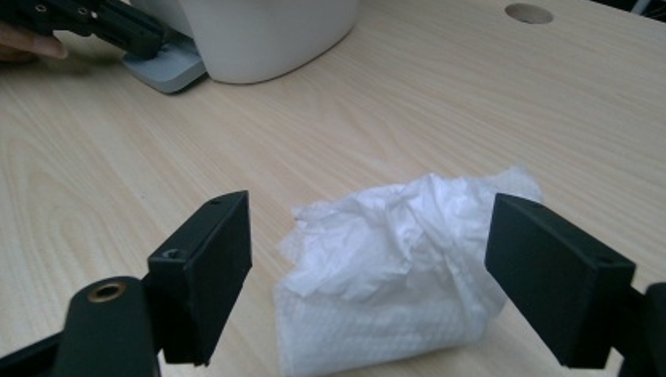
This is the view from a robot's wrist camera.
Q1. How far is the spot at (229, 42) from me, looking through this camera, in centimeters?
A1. Approximately 24.2 cm.

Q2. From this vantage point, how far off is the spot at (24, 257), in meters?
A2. Approximately 0.178 m.

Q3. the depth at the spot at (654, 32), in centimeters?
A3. Approximately 34.2 cm.

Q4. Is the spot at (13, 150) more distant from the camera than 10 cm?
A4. Yes.

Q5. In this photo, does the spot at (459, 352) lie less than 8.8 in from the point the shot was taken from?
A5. Yes.

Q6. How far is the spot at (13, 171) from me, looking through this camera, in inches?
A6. Approximately 8.5 in.

